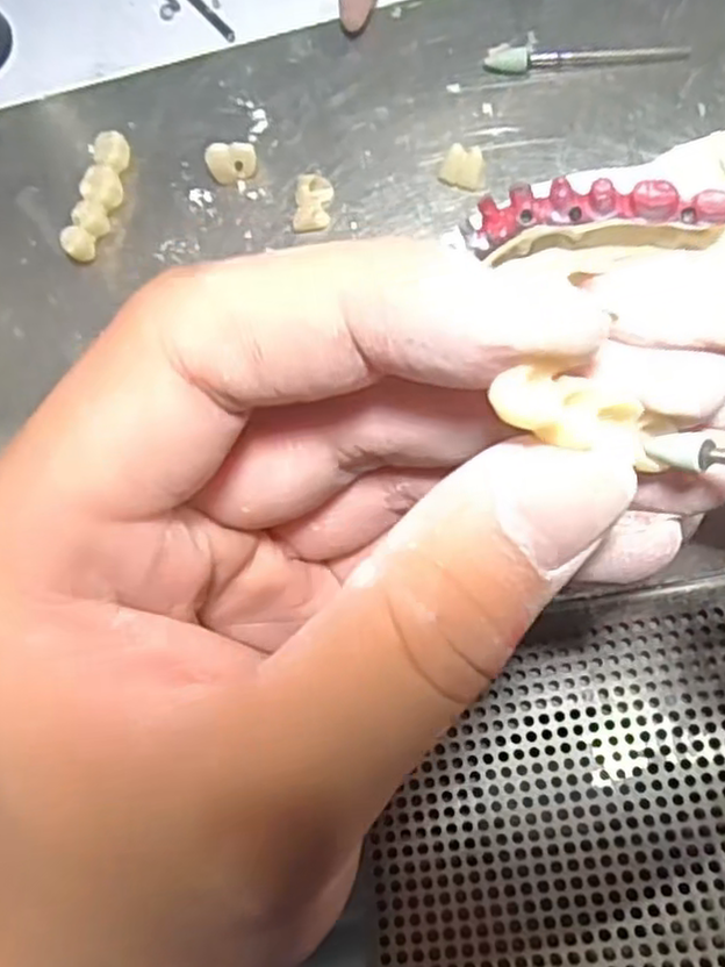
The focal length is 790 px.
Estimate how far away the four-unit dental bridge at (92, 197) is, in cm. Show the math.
Endpoints: (121, 133), (77, 263)
True span ~ 3.5 cm
Span in pixels = sqrt((121 - 77)**2 + (263 - 133)**2) = 137 px
Distance from the camera = focal length * true span / span in pixels = 790 * 3.5 / 137 = 20.2 cm
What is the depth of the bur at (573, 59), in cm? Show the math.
Endpoints: (482, 58), (687, 58)
True span ~ 4.8 cm
Span in pixels = 687 - 482 = 205 px
Distance from the camera = focal length * true span / span in pixels = 790 * 4.8 / 205 = 18.5 cm
